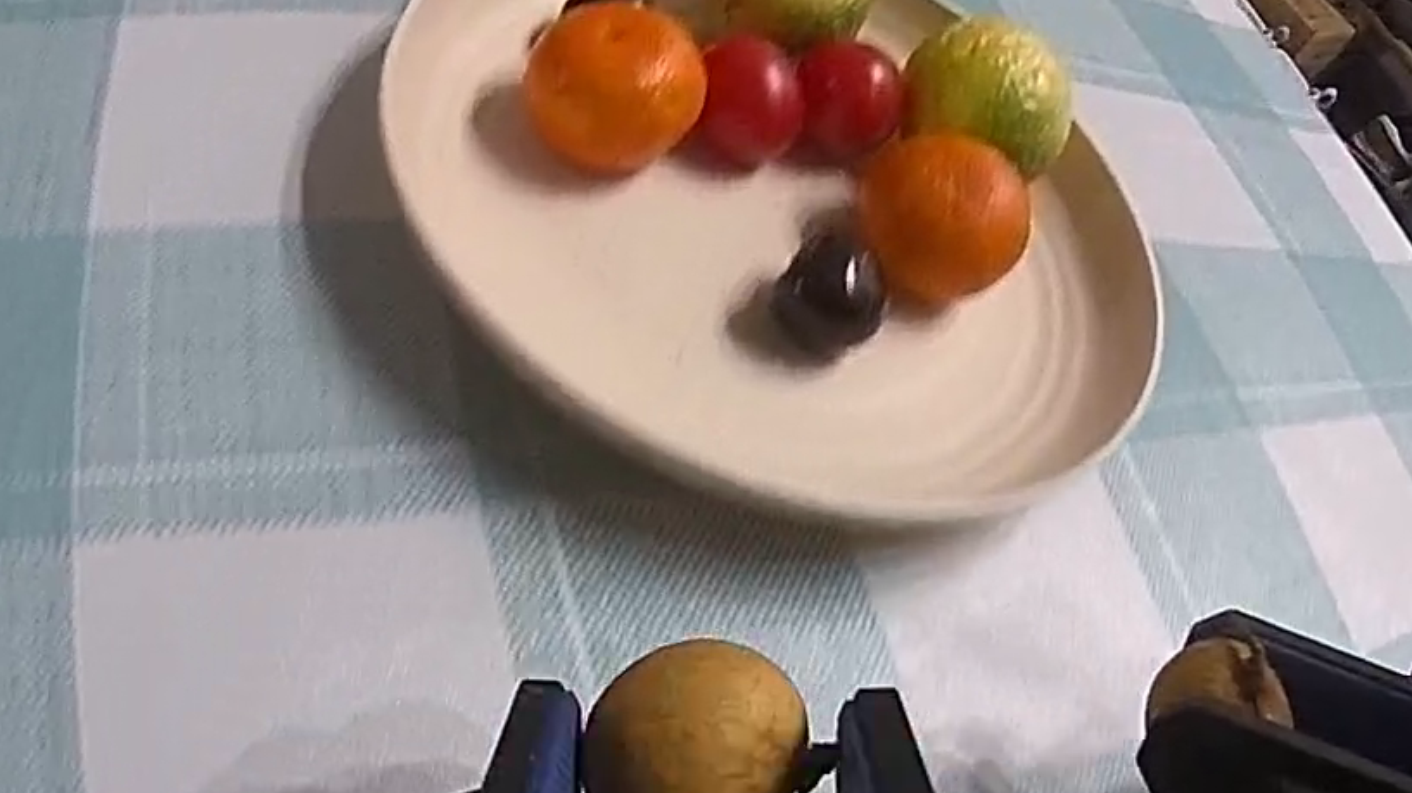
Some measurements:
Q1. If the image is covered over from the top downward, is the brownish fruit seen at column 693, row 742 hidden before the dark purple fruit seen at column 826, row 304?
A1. no

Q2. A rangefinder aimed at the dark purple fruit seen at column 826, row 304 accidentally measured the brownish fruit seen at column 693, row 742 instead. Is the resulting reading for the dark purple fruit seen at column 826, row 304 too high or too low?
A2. too low

